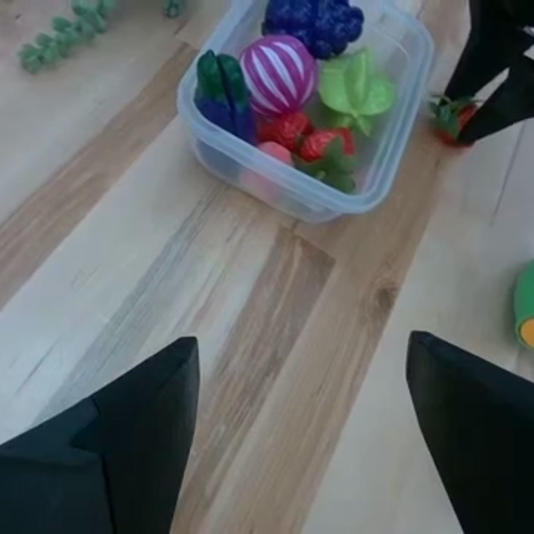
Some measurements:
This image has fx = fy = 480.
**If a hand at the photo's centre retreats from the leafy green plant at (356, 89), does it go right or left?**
Left.

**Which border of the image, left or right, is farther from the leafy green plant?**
Left.

